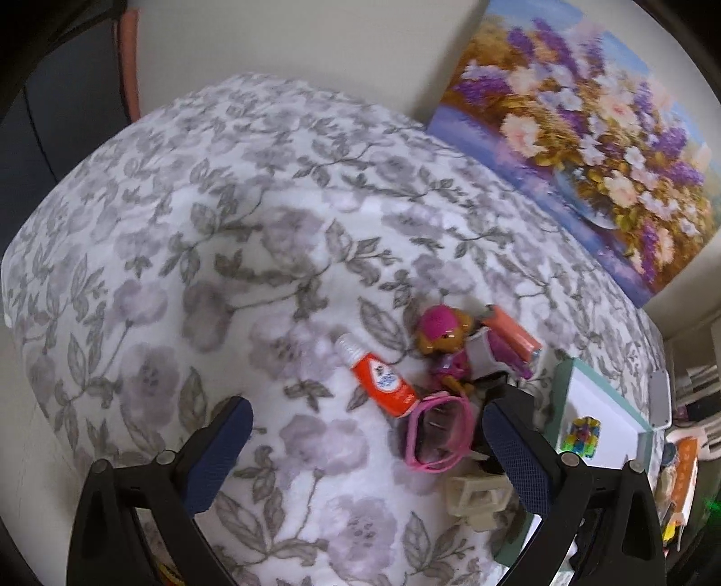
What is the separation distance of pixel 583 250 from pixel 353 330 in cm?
46.4

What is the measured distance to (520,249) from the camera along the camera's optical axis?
31.3 cm

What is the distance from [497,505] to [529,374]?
0.130m

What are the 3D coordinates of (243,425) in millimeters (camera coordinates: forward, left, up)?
(95, 48, -42)

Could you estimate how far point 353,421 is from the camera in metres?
0.196

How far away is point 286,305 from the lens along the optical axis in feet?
0.723

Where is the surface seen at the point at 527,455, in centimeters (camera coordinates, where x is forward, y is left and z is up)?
(7.0, -5.2, -4.4)

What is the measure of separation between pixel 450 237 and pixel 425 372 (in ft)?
0.532

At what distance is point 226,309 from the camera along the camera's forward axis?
20.6 cm

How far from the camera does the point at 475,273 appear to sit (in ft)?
0.929

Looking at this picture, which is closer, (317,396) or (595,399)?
(317,396)

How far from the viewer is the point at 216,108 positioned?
33.2cm

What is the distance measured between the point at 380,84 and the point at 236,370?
557 millimetres

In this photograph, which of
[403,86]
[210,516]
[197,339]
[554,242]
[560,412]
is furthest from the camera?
[403,86]

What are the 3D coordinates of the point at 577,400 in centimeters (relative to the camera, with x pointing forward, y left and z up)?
(24.8, -25.3, -9.9)

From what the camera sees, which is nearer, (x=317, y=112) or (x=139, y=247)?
(x=139, y=247)

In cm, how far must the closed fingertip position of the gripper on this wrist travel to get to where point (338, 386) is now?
7.8

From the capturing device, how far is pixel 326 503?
165 millimetres

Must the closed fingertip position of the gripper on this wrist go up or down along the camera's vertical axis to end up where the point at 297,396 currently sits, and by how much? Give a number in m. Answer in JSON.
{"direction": "down", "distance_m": 0.023}

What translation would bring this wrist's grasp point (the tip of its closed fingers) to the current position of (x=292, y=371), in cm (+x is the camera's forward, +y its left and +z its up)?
(7.0, 5.4, -0.5)

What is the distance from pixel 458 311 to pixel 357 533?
0.192 m

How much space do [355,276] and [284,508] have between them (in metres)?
0.200

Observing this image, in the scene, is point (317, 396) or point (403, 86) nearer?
point (317, 396)

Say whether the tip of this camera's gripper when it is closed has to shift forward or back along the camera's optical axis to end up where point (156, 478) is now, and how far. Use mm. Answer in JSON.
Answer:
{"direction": "back", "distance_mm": 80}

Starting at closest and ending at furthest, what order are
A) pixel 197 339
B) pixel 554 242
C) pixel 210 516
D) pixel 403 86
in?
pixel 210 516 < pixel 197 339 < pixel 554 242 < pixel 403 86

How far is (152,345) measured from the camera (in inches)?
7.00

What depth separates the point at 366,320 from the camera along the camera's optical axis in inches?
9.13
